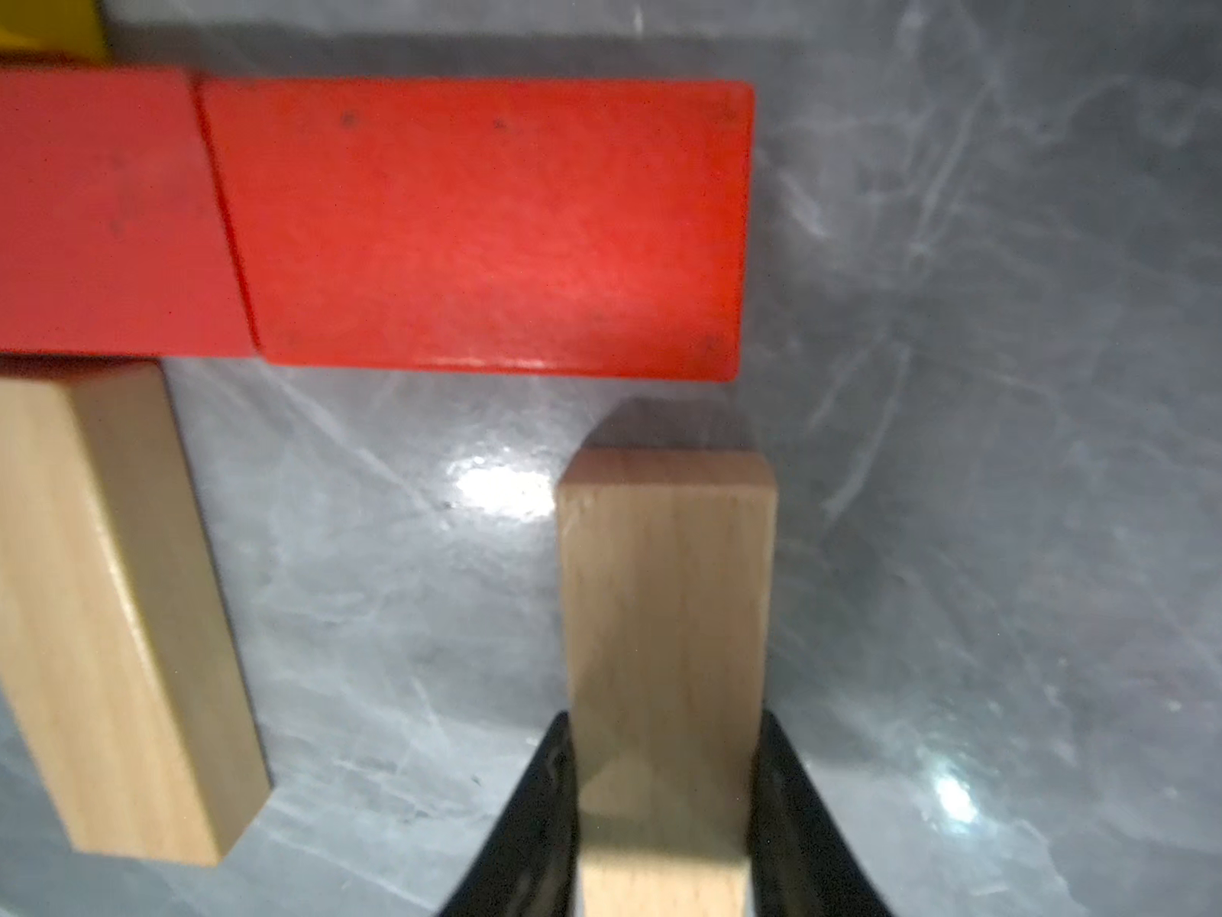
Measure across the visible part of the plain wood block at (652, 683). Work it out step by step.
Actual size ~ 2.8 cm
Edges: (568, 683), (763, 683)
Size in pixels = 763 - 568 = 195 px
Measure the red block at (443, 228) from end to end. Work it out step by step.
Actual size ~ 5.9 cm
Edges: (231, 226), (745, 231)
Size in pixels = sqrt((745 - 231)**2 + (231 - 226)**2) = 514 px
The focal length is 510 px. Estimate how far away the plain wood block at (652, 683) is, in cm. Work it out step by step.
Depth = focal length * actual size / size in pixels = 510 * 2.8 / 195 = 7.3 cm
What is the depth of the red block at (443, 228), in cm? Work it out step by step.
Depth = focal length * actual size / size in pixels = 510 * 5.9 / 514 = 5.9 cm
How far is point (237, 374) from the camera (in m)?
0.081
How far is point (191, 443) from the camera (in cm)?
8.6
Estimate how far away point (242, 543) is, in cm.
9.2
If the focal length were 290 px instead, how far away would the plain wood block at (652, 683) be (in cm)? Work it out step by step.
Depth = focal length * actual size / size in pixels = 290 * 2.8 / 195 = 4.2 cm
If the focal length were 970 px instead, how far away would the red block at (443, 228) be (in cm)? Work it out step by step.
Depth = focal length * actual size / size in pixels = 970 * 5.9 / 514 = 11.1 cm
